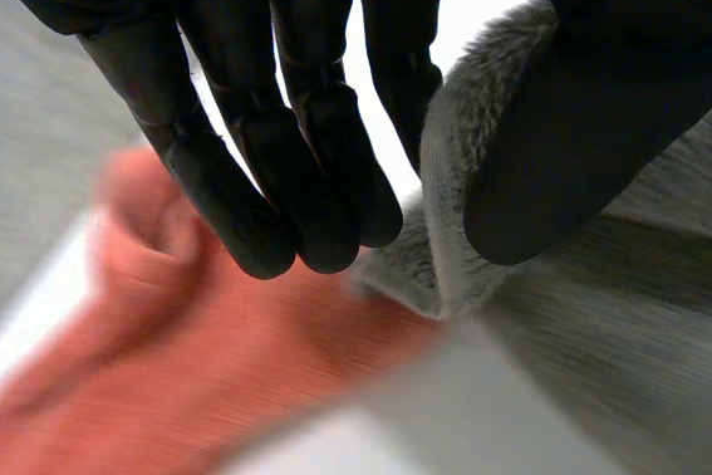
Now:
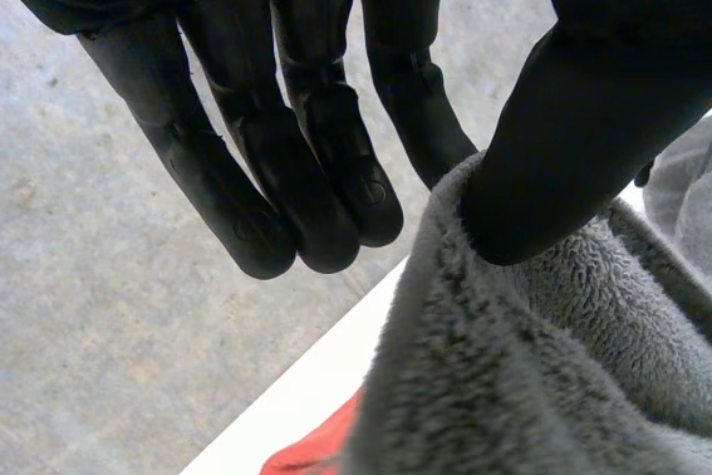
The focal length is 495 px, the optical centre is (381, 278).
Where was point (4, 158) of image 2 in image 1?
out of view
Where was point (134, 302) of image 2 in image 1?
out of view
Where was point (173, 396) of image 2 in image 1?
out of view
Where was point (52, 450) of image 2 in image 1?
out of view
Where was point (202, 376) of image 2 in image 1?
out of view
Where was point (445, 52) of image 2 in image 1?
out of view
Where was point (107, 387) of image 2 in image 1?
out of view
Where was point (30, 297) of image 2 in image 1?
out of view
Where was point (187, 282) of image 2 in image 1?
out of view
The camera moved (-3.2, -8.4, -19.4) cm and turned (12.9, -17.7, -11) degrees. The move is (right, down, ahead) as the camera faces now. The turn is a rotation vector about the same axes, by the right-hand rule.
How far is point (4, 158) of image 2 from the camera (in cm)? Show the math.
Match in image 1: out of view, so can't triangulate
Estimated depth ~ 58.7 cm
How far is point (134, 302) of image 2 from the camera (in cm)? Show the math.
Match in image 1: out of view, so can't triangulate
Estimated depth ~ 66.8 cm
